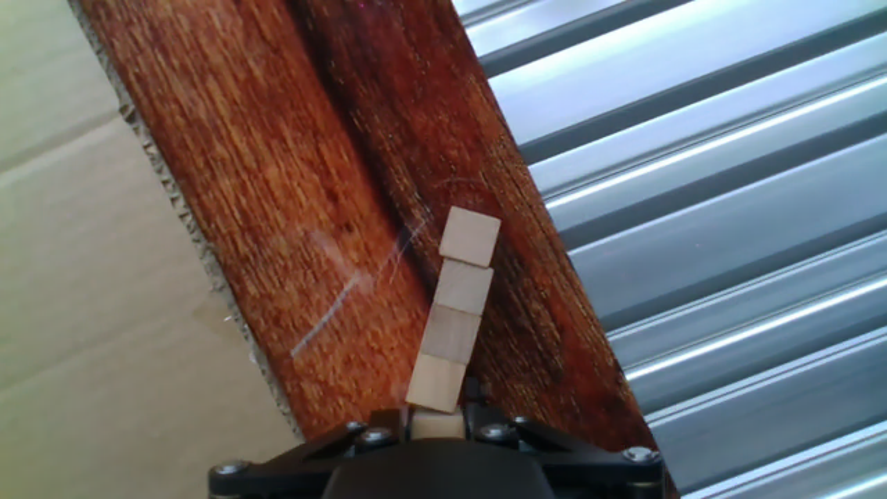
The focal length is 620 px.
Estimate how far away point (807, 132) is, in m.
0.261
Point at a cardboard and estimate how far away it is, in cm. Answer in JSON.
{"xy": [136, 402], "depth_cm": 25.5}
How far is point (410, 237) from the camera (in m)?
0.261
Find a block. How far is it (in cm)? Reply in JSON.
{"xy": [473, 228], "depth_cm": 24.1}
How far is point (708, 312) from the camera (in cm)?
26.4
